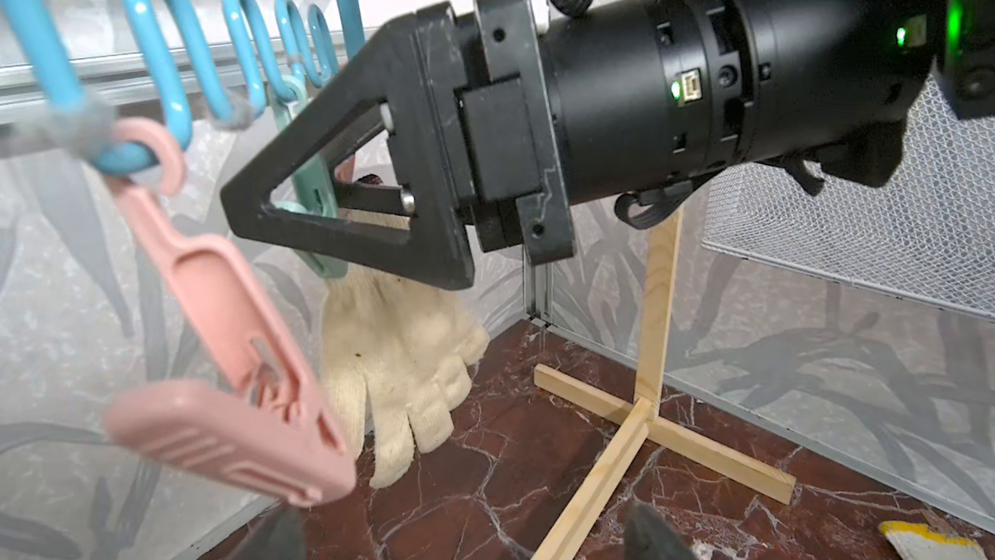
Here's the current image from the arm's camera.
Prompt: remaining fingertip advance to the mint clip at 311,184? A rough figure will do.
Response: approx. 4 in

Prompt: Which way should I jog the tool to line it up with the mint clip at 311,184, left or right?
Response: left

